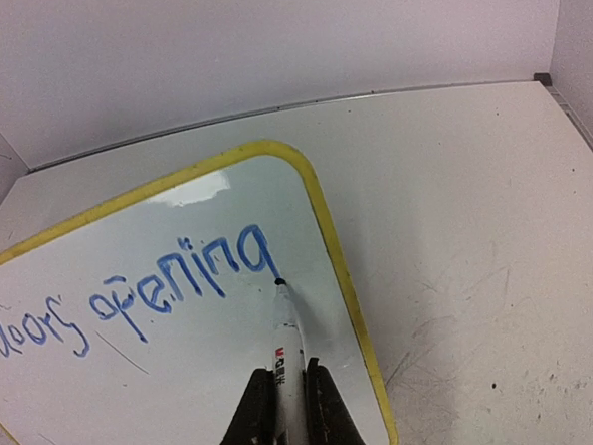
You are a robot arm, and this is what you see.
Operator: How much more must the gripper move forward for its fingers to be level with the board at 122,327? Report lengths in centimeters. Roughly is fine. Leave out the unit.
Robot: 5
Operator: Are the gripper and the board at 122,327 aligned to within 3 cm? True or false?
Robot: false
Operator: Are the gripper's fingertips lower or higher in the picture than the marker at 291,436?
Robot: higher
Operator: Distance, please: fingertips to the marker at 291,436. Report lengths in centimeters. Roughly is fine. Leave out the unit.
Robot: 3
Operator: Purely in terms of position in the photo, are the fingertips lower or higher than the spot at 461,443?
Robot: higher
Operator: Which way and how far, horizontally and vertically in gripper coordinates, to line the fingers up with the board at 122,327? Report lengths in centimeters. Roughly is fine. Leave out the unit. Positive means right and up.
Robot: (-8, -3)
